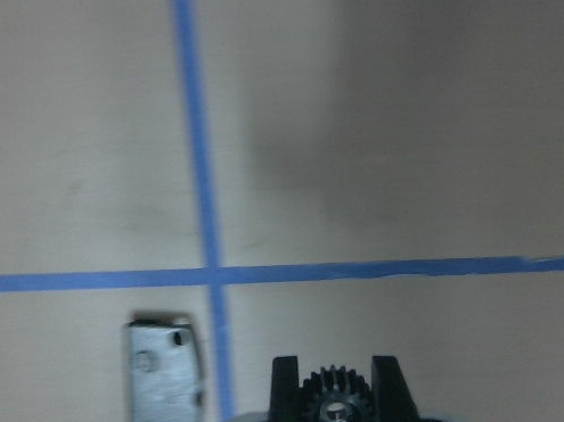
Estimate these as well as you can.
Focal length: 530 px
[request] Distance of the surface at 35,357 from the lens in cm?
[reply] Somewhere near 30.2 cm.
[request] 20 cm: is the surface at 243,22 farther than that from the camera? Reply YES or NO.
[reply] YES
[request] Find the distance between the surface at 361,364 and the camera. [cm]
[reply] Its depth is about 30.9 cm.
